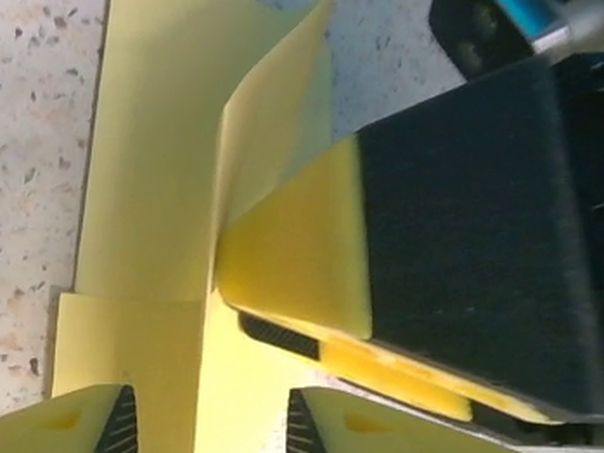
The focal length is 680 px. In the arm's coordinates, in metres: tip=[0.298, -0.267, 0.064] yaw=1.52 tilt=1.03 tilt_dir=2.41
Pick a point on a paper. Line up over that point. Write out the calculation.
Paper: at (212, 104)
Going straight down, the gripper lands at: (6, 399)
Error right in the image ≈ 0.055 m
Error up in the image ≈ 0.075 m
Image right, in the arm's axes = (cos(yaw), sin(yaw)) = (cos(1.52), sin(1.52)) = (0.051, 0.999)
Image up, in the arm's axes = (-sin(yaw), cos(yaw)) = (-0.999, 0.051)
Move = error right × image right + error up × image up = 0.055 × (0.051, 0.999) + 0.075 × (-0.999, 0.051) = (-0.072, 0.059) m
New position = tip + move = (0.298, -0.267) + (-0.072, 0.059) = (0.226, -0.208) m
Distance to move = √((-0.072)² + 0.059²) = 0.093 m
Lined up before the move (within 0.02 m)? 0.093 ≥ 0.02, so no
